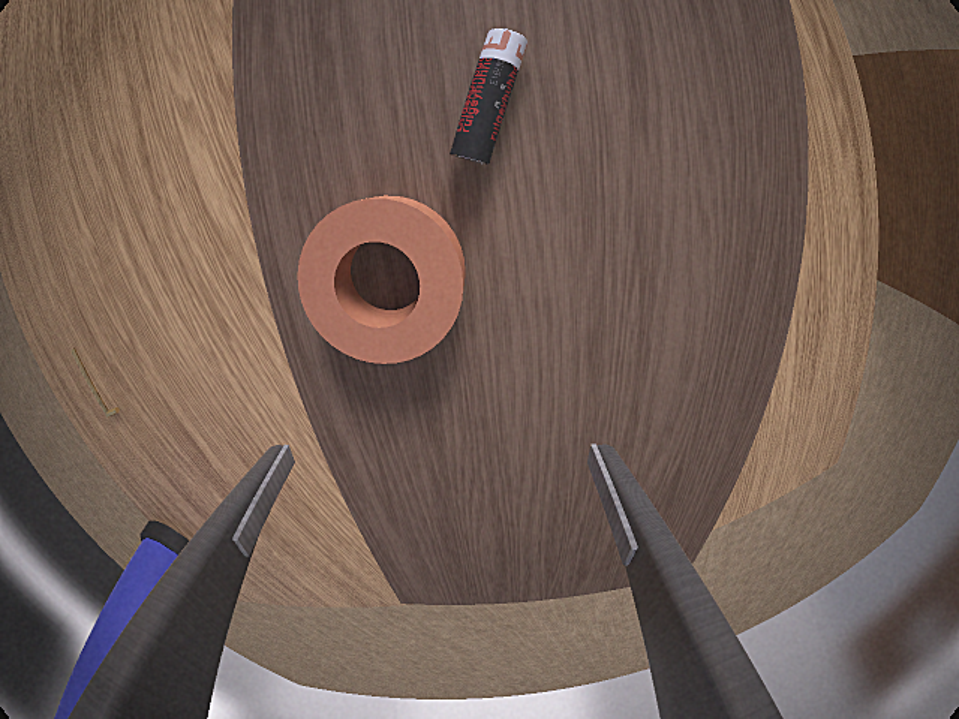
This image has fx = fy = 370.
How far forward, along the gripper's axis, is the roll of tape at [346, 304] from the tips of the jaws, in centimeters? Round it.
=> approximately 6cm
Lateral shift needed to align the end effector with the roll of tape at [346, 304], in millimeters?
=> 38mm to the left
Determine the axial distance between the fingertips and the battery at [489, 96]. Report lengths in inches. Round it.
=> approximately 2in
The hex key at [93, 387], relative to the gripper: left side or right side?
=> left
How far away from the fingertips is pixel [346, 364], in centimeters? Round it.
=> approximately 9cm
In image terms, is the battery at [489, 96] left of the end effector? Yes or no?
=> no
